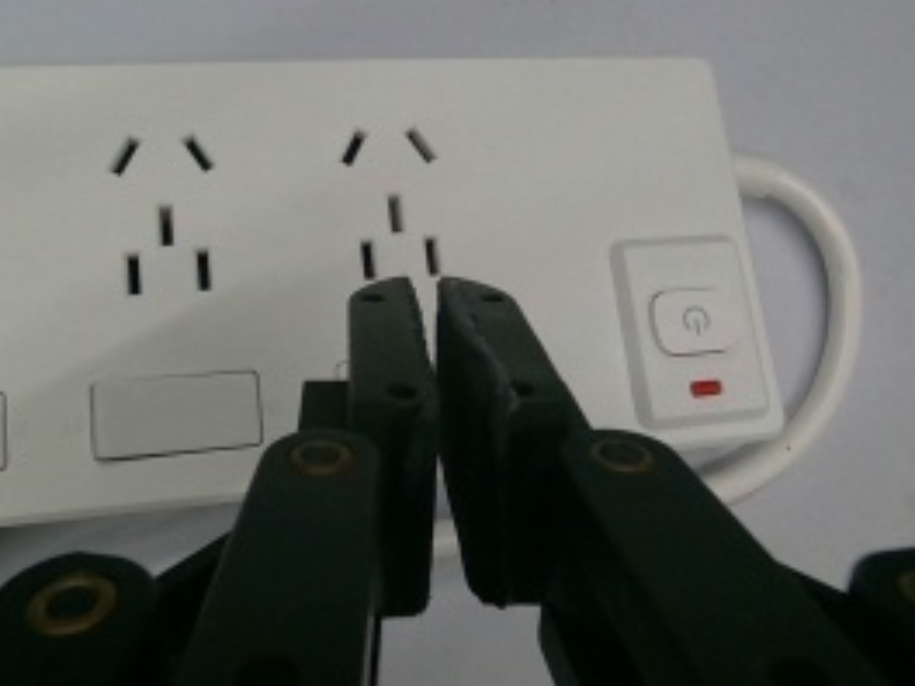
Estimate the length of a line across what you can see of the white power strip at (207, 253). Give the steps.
Actual size ≈ 8.2 cm
Opposite edges: (204, 68), (211, 501)
Size in pixels = sqrt((211 - 204)^2 + (501 - 68)^2) = 433 px
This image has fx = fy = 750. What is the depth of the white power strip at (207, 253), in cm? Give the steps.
Depth = focal length * actual size / size in pixels = 750 * 8.2 / 433 = 14.2 cm
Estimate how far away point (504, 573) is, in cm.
8.1
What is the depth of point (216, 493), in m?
0.13
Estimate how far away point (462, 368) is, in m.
0.09
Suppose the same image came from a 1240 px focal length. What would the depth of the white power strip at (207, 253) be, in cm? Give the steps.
Depth = focal length * actual size / size in pixels = 1240 * 8.2 / 433 = 23.5 cm
